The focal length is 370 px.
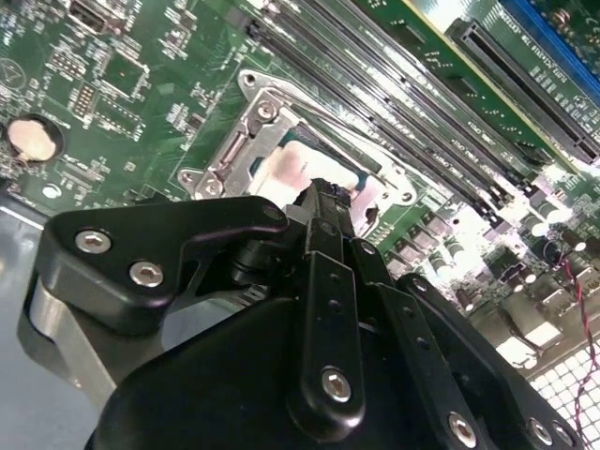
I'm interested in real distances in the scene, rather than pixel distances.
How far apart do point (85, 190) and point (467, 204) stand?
193 mm

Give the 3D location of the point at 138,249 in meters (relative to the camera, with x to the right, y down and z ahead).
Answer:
(-0.032, 0.005, 0.073)

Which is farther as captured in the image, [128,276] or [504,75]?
[504,75]

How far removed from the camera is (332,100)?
163 mm

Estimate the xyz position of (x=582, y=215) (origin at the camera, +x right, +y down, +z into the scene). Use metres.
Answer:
(0.150, -0.004, 0.194)

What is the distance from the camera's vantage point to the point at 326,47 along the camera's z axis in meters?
0.151

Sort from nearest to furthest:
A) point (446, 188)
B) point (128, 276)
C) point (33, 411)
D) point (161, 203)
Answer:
1. point (128, 276)
2. point (161, 203)
3. point (446, 188)
4. point (33, 411)

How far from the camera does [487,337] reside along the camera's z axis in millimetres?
211

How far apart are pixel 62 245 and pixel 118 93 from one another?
0.121 metres

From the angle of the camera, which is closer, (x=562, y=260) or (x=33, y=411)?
(x=562, y=260)

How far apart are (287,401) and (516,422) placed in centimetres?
5.3

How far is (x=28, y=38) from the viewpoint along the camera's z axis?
0.151 meters

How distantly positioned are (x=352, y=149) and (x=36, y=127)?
14.2 cm

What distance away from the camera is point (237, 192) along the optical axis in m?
0.178

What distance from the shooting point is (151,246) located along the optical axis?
3.00 inches

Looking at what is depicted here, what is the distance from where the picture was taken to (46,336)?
0.240ft

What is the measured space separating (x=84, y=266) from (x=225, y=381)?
3.1 cm

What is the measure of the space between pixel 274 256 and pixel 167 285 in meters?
0.044

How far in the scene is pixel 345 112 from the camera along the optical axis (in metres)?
0.166

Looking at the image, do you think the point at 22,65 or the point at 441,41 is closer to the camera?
the point at 441,41

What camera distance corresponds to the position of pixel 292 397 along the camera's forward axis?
6.1 cm

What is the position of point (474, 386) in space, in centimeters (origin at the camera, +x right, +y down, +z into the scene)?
(4.5, 4.2, 9.4)

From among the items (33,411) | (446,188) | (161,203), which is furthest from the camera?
(33,411)
